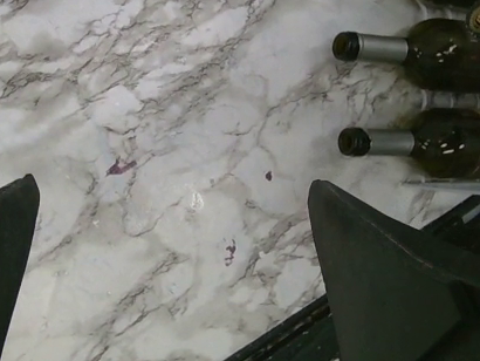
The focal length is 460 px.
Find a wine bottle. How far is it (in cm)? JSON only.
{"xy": [440, 59], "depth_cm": 44.8}
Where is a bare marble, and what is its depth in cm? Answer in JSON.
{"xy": [108, 21], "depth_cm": 39.7}
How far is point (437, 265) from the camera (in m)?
0.08
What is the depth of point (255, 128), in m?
0.45
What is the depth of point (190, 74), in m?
0.42
